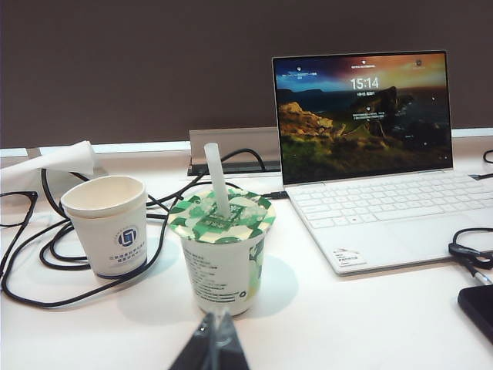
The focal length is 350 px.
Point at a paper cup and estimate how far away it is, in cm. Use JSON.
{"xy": [108, 223], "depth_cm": 31.9}
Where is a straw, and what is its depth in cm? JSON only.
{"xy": [218, 182], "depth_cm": 27.9}
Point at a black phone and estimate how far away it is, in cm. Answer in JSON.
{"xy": [478, 305], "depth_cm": 30.8}
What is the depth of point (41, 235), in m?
0.448
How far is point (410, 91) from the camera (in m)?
0.572
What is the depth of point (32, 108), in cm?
66.1
